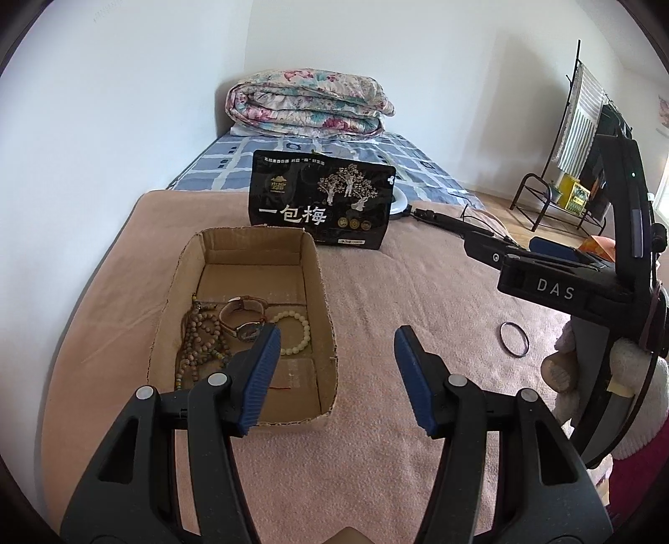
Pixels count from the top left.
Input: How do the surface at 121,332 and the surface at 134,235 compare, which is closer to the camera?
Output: the surface at 121,332
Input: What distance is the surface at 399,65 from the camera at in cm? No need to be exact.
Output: 122 centimeters
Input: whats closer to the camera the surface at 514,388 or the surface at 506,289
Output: the surface at 506,289
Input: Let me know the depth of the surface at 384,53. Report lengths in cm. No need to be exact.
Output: 116 centimeters
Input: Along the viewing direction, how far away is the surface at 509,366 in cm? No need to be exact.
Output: 30 centimeters
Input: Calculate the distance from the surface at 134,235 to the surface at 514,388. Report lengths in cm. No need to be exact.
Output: 69 centimeters
